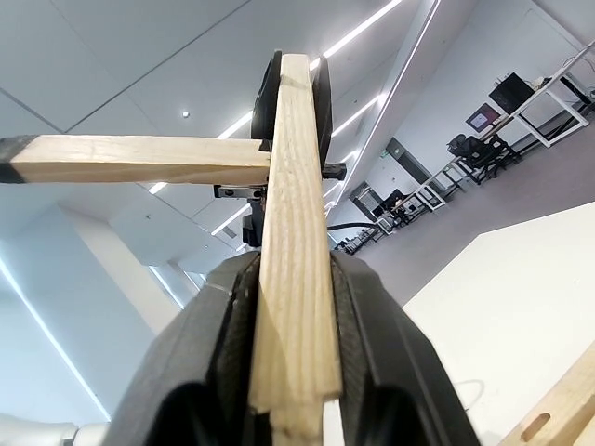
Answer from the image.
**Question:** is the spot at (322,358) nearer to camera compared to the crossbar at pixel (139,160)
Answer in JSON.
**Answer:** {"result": true}

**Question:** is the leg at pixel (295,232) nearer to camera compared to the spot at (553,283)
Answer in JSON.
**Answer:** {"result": true}

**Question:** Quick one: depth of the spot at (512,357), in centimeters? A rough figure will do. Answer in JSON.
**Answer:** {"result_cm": 32}

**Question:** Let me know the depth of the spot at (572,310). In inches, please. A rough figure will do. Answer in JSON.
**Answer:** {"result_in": 12}

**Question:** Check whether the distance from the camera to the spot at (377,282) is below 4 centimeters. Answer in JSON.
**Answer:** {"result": false}

